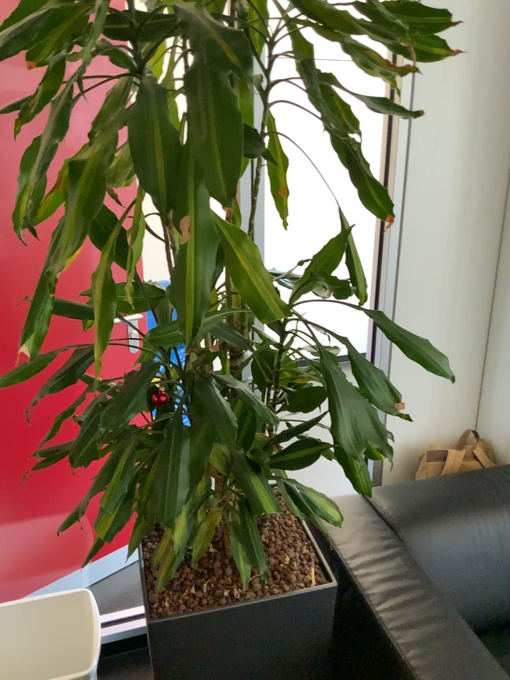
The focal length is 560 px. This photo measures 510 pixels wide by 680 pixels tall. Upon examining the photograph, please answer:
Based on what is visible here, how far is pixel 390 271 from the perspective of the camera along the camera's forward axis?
1.79 m

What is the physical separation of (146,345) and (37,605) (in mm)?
1229

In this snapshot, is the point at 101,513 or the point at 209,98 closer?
the point at 209,98

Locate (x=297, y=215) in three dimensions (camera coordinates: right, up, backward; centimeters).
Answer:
(31, 84, -402)

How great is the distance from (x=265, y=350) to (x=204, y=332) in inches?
10.2

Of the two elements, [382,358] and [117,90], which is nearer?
[117,90]

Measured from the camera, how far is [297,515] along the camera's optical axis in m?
1.06

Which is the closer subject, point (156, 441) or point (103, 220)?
point (103, 220)

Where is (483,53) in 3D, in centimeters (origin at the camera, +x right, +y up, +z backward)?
(67, 81, -163)

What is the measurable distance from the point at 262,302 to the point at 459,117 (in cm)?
118

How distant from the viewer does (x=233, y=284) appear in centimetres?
88

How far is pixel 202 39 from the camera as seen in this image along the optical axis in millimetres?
652

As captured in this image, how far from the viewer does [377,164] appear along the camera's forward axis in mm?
1790

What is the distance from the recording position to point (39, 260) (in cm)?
183

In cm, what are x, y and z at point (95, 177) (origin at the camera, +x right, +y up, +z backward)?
(-20, 19, -69)

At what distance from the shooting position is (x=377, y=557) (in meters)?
1.35

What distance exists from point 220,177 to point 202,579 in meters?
0.87

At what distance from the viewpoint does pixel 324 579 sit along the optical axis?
1243 mm

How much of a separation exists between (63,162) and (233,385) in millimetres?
472

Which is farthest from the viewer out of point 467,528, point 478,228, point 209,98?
point 478,228

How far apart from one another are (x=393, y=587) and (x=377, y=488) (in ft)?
1.38

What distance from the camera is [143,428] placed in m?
1.06

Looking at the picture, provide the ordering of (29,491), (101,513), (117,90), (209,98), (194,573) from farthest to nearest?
(29,491) > (194,573) > (101,513) > (117,90) > (209,98)
